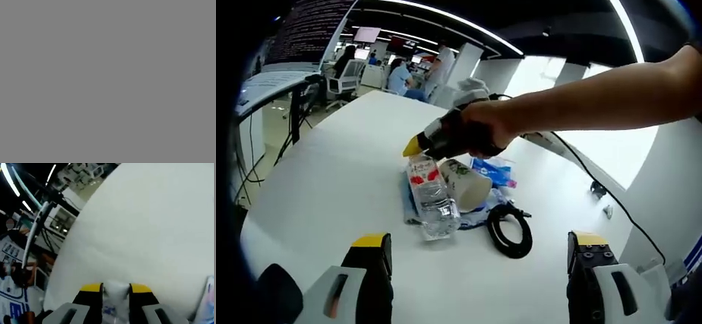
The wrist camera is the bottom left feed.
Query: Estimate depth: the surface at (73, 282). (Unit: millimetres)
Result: 221 mm
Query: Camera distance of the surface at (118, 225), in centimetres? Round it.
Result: 20 cm
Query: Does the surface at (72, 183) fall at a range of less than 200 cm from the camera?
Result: nope
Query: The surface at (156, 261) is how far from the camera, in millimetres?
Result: 127 mm
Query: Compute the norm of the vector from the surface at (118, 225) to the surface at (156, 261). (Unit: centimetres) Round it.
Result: 12 cm
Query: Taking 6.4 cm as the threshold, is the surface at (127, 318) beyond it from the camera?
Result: yep
